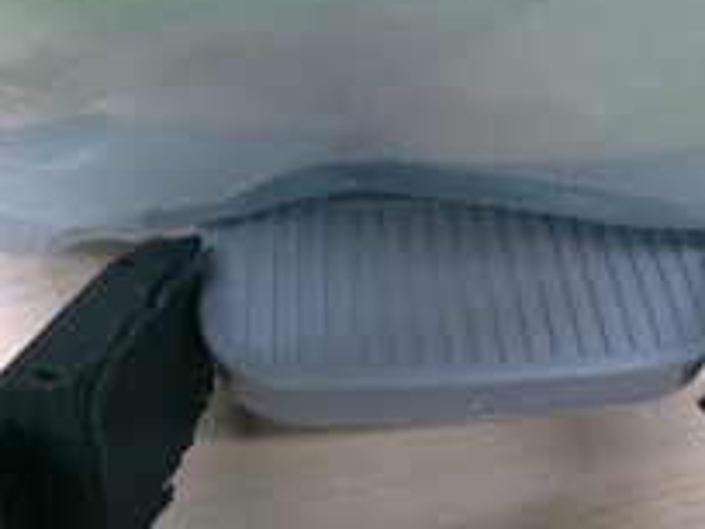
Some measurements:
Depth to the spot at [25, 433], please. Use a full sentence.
The distance from the camera to the spot at [25, 433] is 71 mm.
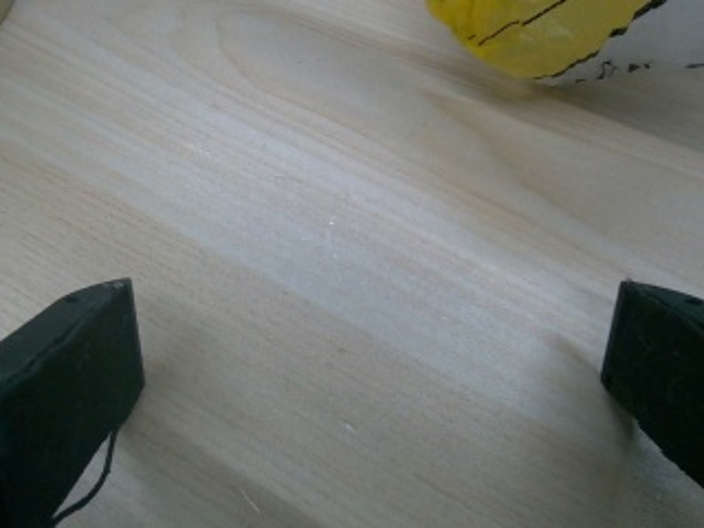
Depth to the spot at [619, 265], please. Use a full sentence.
The distance from the camera to the spot at [619, 265] is 112 mm.
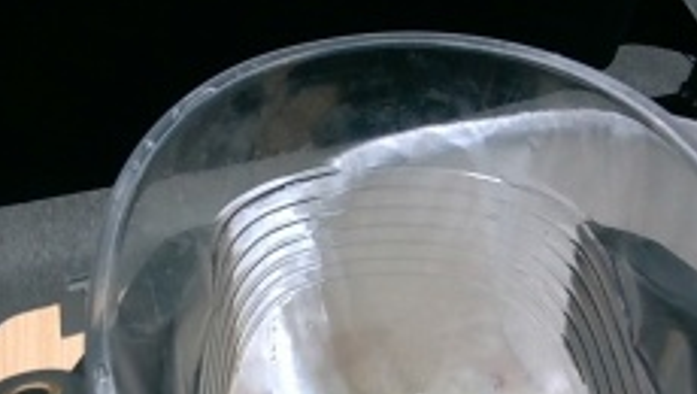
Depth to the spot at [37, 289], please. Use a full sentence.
The distance from the camera to the spot at [37, 289] is 1288 mm.
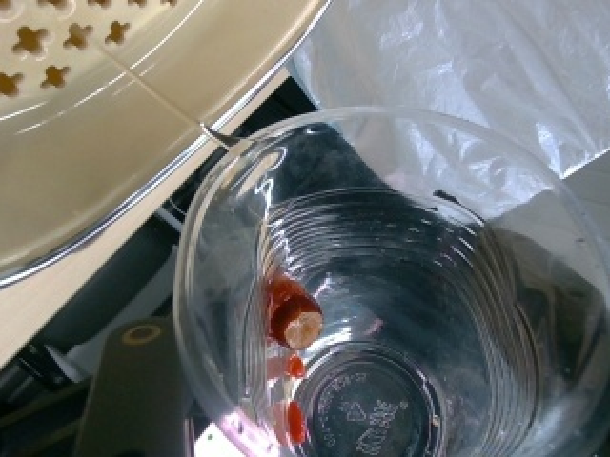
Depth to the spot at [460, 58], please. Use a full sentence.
The distance from the camera to the spot at [460, 58] is 179 mm.
